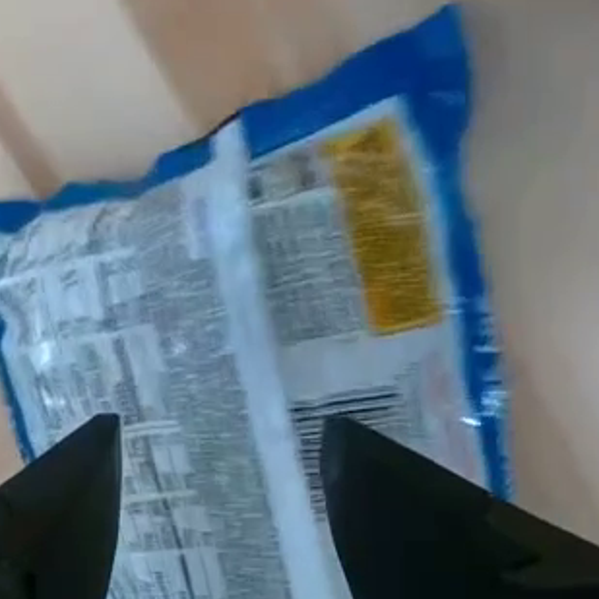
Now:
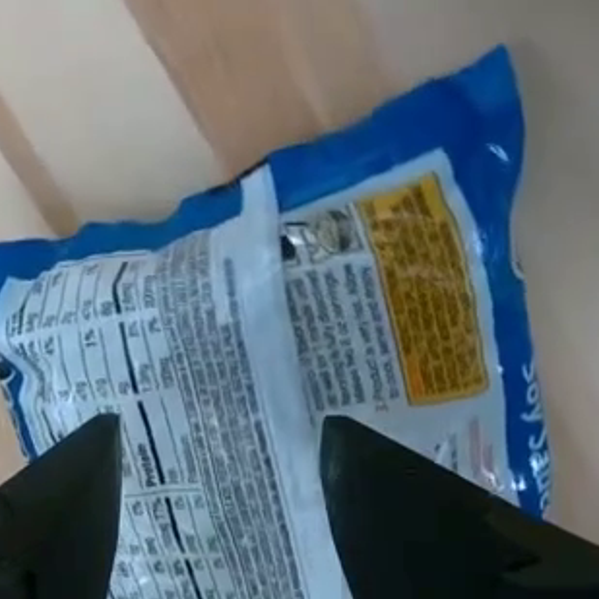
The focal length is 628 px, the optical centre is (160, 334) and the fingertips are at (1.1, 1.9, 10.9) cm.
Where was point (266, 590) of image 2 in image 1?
[241, 526]
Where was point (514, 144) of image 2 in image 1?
[463, 88]
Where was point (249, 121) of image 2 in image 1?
[219, 83]
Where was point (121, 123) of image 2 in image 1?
[99, 86]
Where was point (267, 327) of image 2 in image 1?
[237, 262]
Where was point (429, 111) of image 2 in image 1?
[387, 62]
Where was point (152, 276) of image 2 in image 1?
[128, 218]
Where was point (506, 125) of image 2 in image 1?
[456, 71]
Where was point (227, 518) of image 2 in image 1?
[203, 454]
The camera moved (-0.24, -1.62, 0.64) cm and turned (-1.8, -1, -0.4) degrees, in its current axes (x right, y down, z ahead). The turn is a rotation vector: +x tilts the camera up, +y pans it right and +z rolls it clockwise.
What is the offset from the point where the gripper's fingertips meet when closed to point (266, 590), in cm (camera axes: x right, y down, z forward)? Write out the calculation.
Same point in image 1: (241, 526)
Lens distortion: small
With the camera's turn undone = (241, 526) rotated by (1.8, 1, 0.4) degrees = (250, 506)
Parallax in y = 506 - 590 = -84 px
Pixels from centre = 506 - 334 = 172 px
Depth = (focal length * move down - pixels from centre * move ahead) / parallax = (628 * (-1.62) - 172 * 0.64) / (-84) = (-1017.36 - 110.08) / (-84) = -1127.44 / (-84) = 13.4 cm
Right of the camera = (x - centre x) * depth / focal length = (266 - 160) * 13.4 / 628 = 2.3 cm
Down from the camera = (y - centre y) * depth / focal length = (590 - 334) * 13.4 / 628 = 5.5 cm
From the fingertips = (right, down, depth) - fingertips = (2.3, 5.5, 13.4) - (1.1, 1.9, 10.9) = (1.2, 3.6, 2.5) cm
If I closed now, would that point be between the fingertips? no
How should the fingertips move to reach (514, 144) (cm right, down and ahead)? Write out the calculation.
Same point in image 1: (463, 88)
Lens distortion: small
With the camera's turn undone = (463, 88) rotated by (1.8, 1, 0.4) degrees = (483, 65)
Parallax in y = 65 - 144 = -79 px
Pixels from centre = 65 - 334 = -269 px
Depth = (focal length * move down - pixels from centre * move ahead) / parallax = (628 * (-1.62) - (-269) * 0.64) / (-79) = (-1017.36 - (-172.16)) / (-79) = -845.2 / (-79) = 10.7 cm
Right of the camera = (x - centre x) * depth / focal length = (514 - 160) * 10.7 / 628 = 6.0 cm
Down from the camera = (y - centre y) * depth / focal length = (144 - 334) * 10.7 / 628 = -3.2 cm
From the fingertips = (right, down, depth) - fingertips = (6.0, -3.2, 10.7) - (1.1, 1.9, 10.9) = (4.9, -5.1, -0.2) cm
If I closed now, would that point be between the fingertips? no
